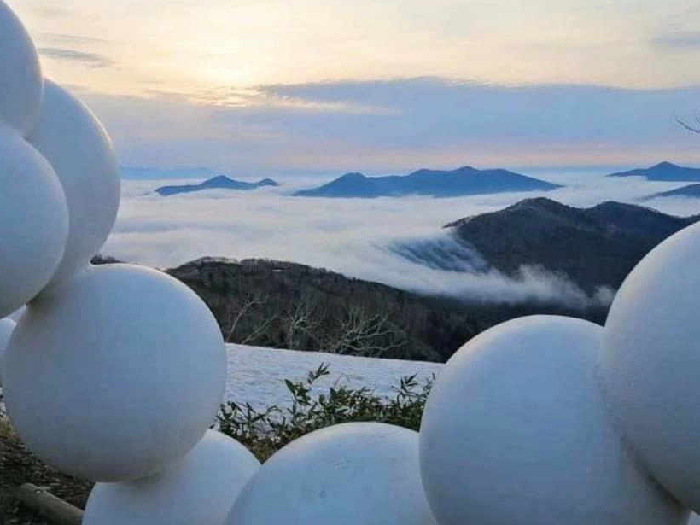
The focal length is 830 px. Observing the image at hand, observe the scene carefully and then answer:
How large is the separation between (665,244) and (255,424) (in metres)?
3.46

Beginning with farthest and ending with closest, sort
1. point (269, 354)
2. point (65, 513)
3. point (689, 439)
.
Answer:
point (269, 354) > point (65, 513) > point (689, 439)

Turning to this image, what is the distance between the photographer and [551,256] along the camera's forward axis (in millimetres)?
10588

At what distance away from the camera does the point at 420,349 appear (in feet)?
32.5

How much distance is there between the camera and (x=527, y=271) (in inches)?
413

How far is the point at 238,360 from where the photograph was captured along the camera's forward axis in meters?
7.30

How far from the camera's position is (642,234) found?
8.91 meters

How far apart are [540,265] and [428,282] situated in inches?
59.5

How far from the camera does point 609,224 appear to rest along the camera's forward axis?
9730 mm

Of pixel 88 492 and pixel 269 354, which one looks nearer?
pixel 88 492

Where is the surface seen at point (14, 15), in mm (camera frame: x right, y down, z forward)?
(-557, -410, 1365)

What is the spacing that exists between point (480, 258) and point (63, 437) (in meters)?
9.53

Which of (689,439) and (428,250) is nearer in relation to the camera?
(689,439)

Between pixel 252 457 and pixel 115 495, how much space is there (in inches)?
12.8

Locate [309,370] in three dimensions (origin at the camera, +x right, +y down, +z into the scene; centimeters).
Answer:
(-34, 91, 706)

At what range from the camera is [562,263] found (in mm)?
10269

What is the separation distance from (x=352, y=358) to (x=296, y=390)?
4222mm

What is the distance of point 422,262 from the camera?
10.3m

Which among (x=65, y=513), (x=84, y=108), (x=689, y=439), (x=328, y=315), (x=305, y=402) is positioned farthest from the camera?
(x=328, y=315)

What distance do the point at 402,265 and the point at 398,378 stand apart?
3.17m

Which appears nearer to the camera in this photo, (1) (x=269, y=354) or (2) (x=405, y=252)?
(1) (x=269, y=354)

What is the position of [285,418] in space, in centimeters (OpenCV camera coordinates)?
(-32, 78, 413)

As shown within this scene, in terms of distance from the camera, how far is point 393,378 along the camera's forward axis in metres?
7.19
